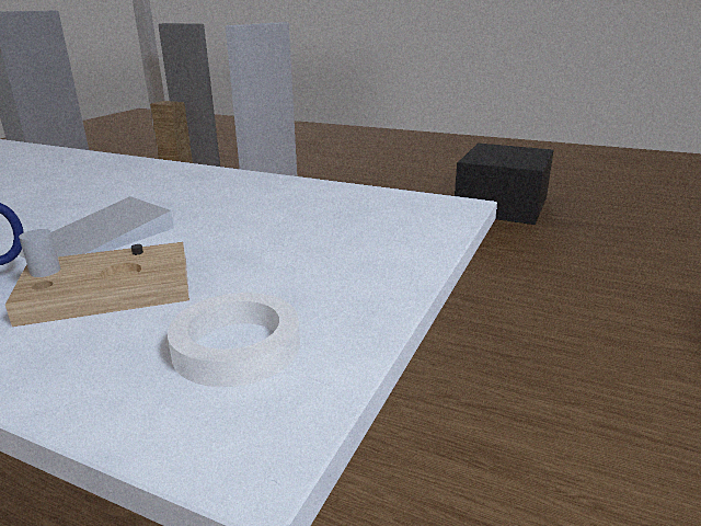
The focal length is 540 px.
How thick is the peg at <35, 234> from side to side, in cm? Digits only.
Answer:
2.8
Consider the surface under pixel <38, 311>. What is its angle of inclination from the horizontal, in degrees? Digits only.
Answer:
90
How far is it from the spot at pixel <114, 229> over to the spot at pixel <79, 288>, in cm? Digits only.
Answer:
18.0
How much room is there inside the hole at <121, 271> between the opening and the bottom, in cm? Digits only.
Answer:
0.9
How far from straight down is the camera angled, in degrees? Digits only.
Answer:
65
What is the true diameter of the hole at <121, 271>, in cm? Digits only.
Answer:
3.9
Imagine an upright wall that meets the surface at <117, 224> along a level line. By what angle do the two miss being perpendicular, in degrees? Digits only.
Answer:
9
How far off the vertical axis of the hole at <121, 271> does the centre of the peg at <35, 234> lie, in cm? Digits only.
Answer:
7.8
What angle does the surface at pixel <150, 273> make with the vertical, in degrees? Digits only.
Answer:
90
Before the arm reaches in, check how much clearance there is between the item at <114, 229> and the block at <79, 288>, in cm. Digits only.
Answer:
1.8
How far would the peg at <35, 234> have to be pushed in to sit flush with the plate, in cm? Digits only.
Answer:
4.0
